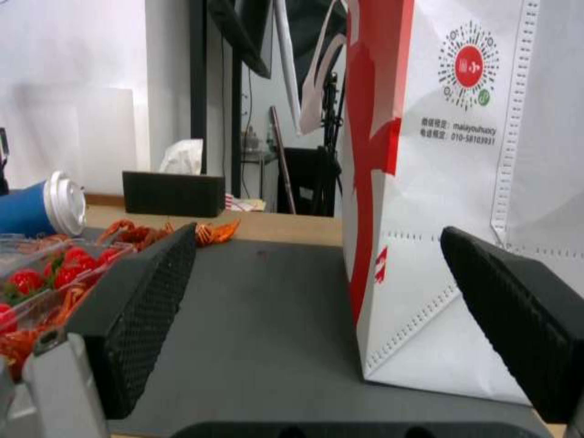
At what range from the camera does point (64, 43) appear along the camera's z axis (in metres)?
0.782

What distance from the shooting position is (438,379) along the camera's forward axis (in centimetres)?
23.5

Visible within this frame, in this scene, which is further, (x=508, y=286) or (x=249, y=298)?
(x=249, y=298)

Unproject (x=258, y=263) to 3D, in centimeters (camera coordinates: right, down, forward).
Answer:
(-5.7, 5.4, 48.0)

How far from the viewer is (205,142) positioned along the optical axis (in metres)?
0.984

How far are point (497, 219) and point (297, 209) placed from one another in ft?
8.626

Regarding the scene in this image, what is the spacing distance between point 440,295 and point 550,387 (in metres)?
0.161

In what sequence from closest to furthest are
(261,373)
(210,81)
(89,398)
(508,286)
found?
(89,398), (508,286), (261,373), (210,81)

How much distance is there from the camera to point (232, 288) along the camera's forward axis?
396 millimetres

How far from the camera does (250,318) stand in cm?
33.1

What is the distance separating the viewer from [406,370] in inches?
9.33

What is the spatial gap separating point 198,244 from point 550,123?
0.487 m

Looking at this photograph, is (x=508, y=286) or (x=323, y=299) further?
(x=323, y=299)

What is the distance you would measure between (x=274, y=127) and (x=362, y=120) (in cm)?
258.5

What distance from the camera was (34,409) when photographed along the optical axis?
0.062 meters

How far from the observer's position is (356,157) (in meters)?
0.290

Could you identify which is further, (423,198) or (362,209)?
(362,209)

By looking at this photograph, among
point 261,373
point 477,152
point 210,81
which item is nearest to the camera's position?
point 477,152

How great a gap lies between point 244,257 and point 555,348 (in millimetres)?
454

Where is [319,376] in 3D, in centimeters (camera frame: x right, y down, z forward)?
(2.1, 10.0, 25.1)

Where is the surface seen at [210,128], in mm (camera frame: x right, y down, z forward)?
(-301, -245, 1075)

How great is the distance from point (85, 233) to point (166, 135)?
404 millimetres

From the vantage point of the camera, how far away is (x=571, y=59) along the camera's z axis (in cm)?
19.6
